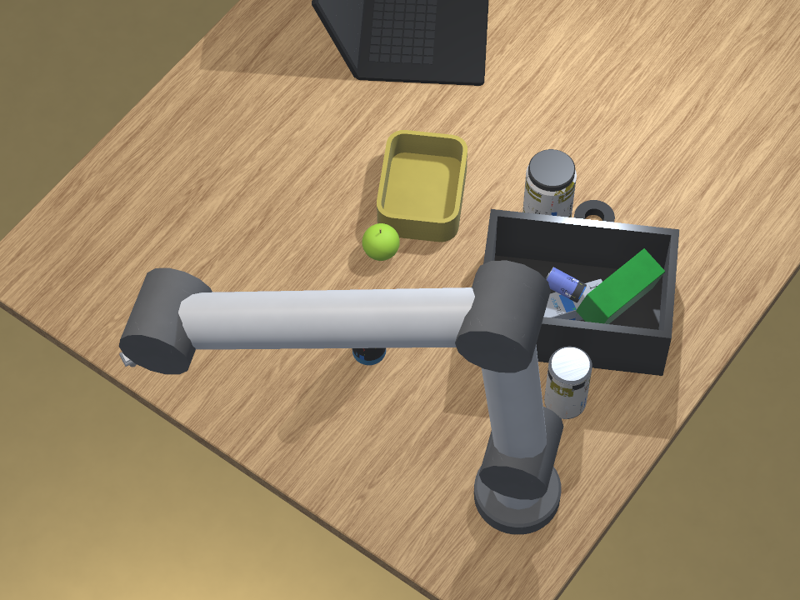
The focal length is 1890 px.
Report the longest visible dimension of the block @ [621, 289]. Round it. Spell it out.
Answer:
Fourteen centimetres
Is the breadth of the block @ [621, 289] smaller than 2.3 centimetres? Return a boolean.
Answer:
False
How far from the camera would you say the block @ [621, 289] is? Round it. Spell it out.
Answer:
Two hundred ninety-three centimetres
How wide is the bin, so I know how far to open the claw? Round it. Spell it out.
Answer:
Fourteen centimetres
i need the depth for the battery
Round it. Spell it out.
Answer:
Two hundred ninety-eight centimetres
